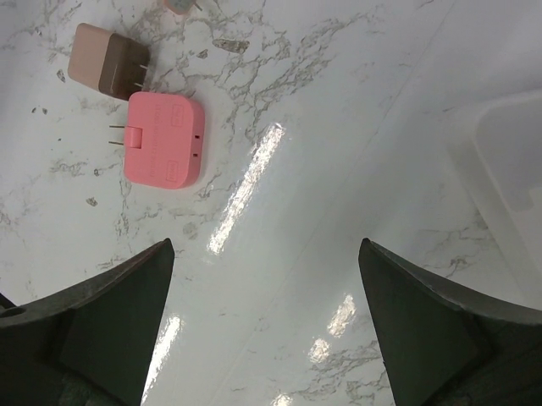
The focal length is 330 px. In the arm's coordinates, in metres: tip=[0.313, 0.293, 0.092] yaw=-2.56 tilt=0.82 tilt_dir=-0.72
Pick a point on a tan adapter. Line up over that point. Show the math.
Tan adapter: at (106, 71)
Going straight down, the gripper lands at: (298, 225)
Offset right in the picture: about -0.126 m
Offset up in the picture: about 0.105 m
Picture right, in the arm's axes = (cos(yaw), sin(yaw)) = (cos(-2.56), sin(-2.56)) = (-0.836, -0.549)
Picture up, in the arm's axes = (-sin(yaw), cos(yaw)) = (0.549, -0.836)
Move = offset right * picture right + offset up * picture up = -0.126 * (-0.836, -0.549) + 0.105 * (0.549, -0.836) = (0.163, -0.019) m
New position = tip + move = (0.313, 0.293) + (0.163, -0.019) = (0.476, 0.274) m
Length of the move = sqrt(0.163^2 + (-0.019)^2) = 0.164 m
Lined up already (within 0.02 m)? 0.164 >= 0.02, so no
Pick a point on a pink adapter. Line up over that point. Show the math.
Pink adapter: at (163, 139)
Going straight down, the gripper lands at: (298, 225)
Offset right in the picture: about -0.091 m
Offset up in the picture: about 0.058 m
Picture right, in the arm's axes = (cos(yaw), sin(yaw)) = (cos(-2.56), sin(-2.56)) = (-0.836, -0.549)
Picture up, in the arm's axes = (-sin(yaw), cos(yaw)) = (0.549, -0.836)
Move = offset right * picture right + offset up * picture up = -0.091 * (-0.836, -0.549) + 0.058 * (0.549, -0.836) = (0.108, 0.001) m
New position = tip + move = (0.313, 0.293) + (0.108, 0.001) = (0.421, 0.294) m
Length of the move = sqrt(0.108^2 + 0.001^2) = 0.108 m
Lined up already (within 0.02 m)? 0.108 >= 0.02, so no
